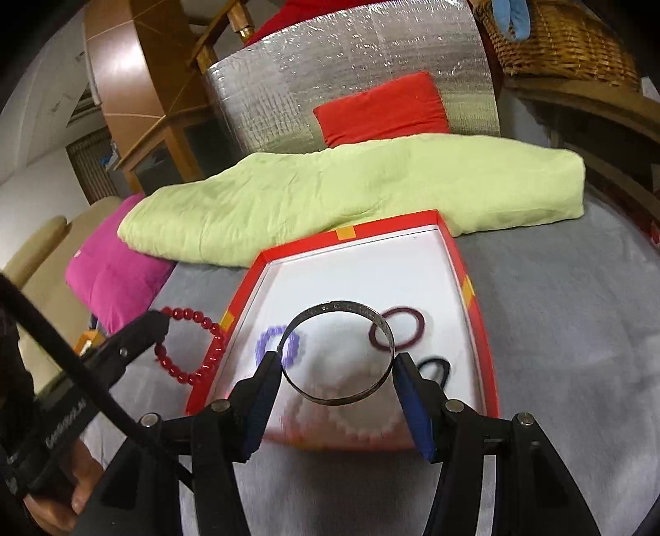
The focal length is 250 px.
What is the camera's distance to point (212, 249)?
384 mm

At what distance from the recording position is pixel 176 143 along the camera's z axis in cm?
65.6

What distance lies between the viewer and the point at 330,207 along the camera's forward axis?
0.342 metres

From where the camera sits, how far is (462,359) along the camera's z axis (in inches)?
7.09

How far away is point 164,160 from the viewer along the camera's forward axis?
2.333 feet

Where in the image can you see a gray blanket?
(578,330)

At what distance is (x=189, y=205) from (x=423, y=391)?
0.502 m

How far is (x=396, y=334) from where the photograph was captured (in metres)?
0.219

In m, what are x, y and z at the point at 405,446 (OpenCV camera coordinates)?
(0.049, 0.108, 0.147)

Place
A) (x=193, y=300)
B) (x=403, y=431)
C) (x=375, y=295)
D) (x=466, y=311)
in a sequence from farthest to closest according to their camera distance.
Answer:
(x=193, y=300) → (x=375, y=295) → (x=466, y=311) → (x=403, y=431)

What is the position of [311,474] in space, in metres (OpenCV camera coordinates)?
(-0.018, 0.138, 0.153)

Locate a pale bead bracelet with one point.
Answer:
[351,421]

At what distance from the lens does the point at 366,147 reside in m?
0.494

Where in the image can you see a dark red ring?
(398, 330)

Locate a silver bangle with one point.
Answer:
(338, 353)

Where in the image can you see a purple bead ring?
(276, 346)

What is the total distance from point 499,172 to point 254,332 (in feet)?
1.244

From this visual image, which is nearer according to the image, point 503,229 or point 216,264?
point 503,229

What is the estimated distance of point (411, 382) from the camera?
0.310 feet

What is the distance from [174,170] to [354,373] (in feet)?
3.219

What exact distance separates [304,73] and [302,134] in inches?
9.60

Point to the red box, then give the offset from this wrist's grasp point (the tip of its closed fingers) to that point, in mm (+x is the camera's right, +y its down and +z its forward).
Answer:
(468, 285), offset (114, -41, 67)
